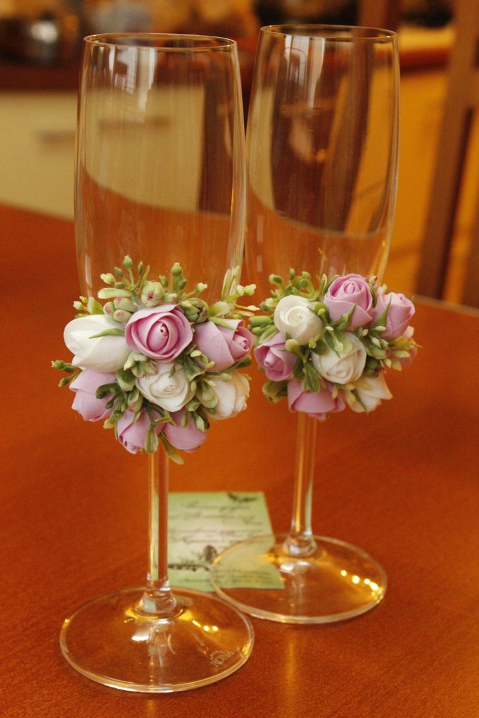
Query: Camera distance of the clear glass rim at (161, 41)?
(A) 47 centimeters
(B) 31 centimeters
Result: A
Query: the depth at the glass stem at (159, 542)?
(A) 554 centimeters
(B) 116 centimeters
(C) 53 centimeters
(D) 253 centimeters
Result: C
Query: Looking at this photo, is the spot at pixel (297, 339) farther from the camera than the green paper card?
(A) No
(B) Yes
Result: A
Query: What's the depth to the glass foot at (156, 642)?
(A) 84 centimeters
(B) 53 centimeters
(C) 132 centimeters
Result: B
Query: I'm trying to tell which is farther from the camera, the spot at pixel (397, 415) or the spot at pixel (93, 223).
(A) the spot at pixel (397, 415)
(B) the spot at pixel (93, 223)
Result: A
Query: distance camera the champagne flute at (161, 225)
(A) 103 centimeters
(B) 223 centimeters
(C) 48 centimeters
Result: C
Query: Say whether the floral decoration at (159, 358) is located less than 60 centimeters from the camera that shot this.
(A) Yes
(B) No
Result: A
Query: If you measured straight from the champagne flute at (161, 225) to the clear glass rim at (161, 41) with a ruler, what would you get?
(A) 6 centimeters
(B) 11 centimeters
Result: A
